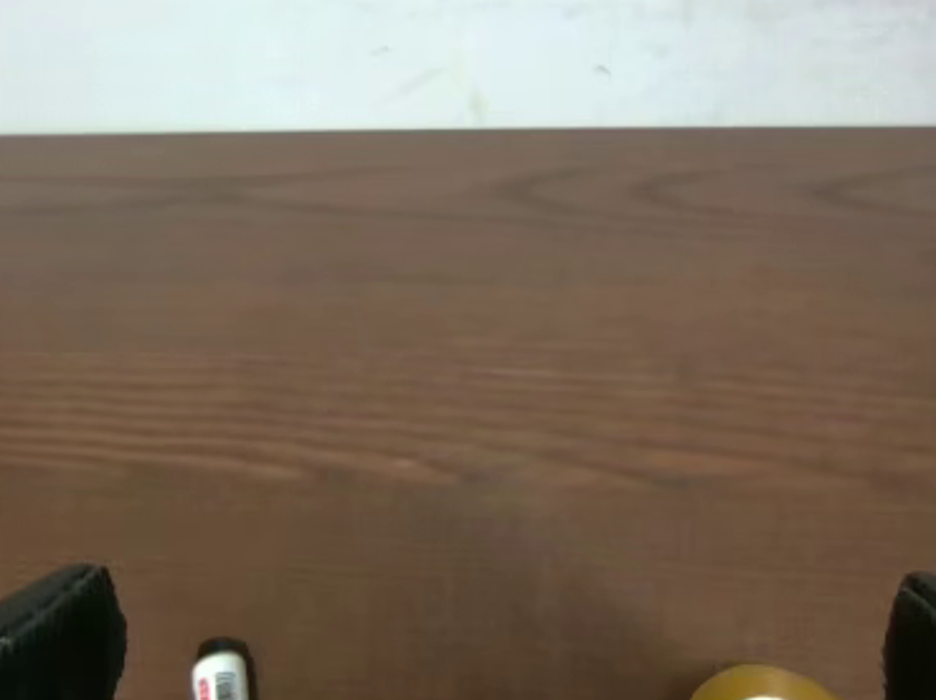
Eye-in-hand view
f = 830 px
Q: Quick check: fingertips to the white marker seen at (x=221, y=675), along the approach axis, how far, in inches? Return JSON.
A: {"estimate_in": 4}
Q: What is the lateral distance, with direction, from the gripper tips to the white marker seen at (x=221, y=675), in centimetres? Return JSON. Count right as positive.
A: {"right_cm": -8}
